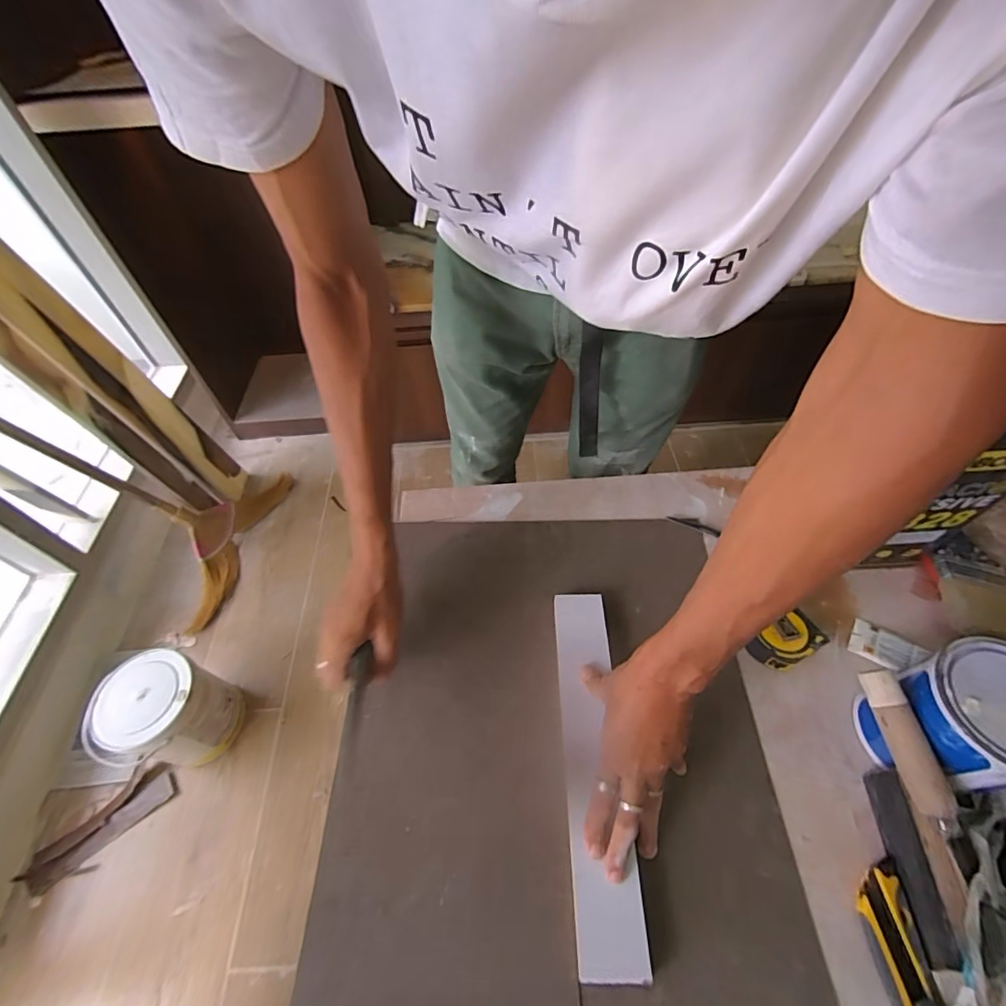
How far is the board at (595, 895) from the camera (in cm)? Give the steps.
Edges: (581, 593), (617, 986)
Real size ≈ 37.2 cm
Size in pixels = √((617 - 581)² + (986 - 593)²) = 395 px
Focal length ≈ 470 px
Depth = focal length × real size / size in pixels = 470 × 37.2 / 395 = 44.3 cm
